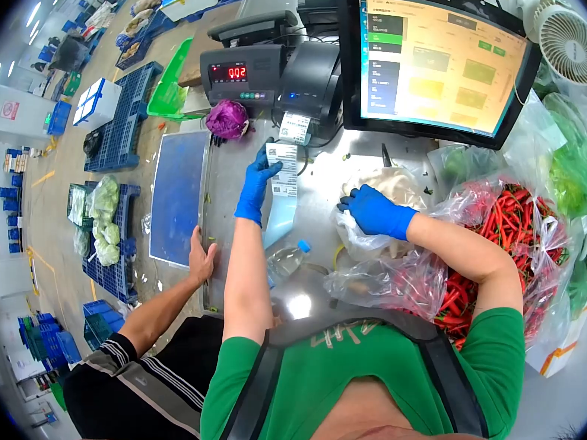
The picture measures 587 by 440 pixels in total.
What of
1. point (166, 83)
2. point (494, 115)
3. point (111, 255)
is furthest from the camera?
point (111, 255)

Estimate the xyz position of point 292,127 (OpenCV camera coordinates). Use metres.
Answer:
(-0.004, -0.210, 0.493)

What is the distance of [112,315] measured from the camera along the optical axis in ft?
6.520

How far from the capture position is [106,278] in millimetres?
1698

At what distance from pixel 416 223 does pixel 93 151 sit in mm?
3177

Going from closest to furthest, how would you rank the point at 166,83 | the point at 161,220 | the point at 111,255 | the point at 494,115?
the point at 494,115, the point at 161,220, the point at 166,83, the point at 111,255

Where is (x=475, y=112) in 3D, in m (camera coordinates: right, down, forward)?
(0.382, -0.227, 0.329)

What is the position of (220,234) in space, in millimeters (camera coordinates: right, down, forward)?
(-207, 41, 632)

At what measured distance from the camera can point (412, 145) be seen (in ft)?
1.676

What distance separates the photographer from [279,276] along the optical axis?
1.912 ft

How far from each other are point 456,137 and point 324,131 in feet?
1.088

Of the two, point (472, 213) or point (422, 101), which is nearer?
point (472, 213)

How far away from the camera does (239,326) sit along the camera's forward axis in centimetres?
33.7

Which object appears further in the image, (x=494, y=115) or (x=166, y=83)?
(x=166, y=83)

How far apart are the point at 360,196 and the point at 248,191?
22.8cm

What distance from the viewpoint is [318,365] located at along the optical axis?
0.237 m

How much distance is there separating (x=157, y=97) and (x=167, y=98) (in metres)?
0.123

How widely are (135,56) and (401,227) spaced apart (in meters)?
3.323

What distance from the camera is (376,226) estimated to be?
39.0 centimetres

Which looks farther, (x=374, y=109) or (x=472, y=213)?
(x=374, y=109)

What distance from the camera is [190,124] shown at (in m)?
1.062

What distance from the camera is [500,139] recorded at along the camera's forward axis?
352 millimetres

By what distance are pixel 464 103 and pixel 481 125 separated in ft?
0.255
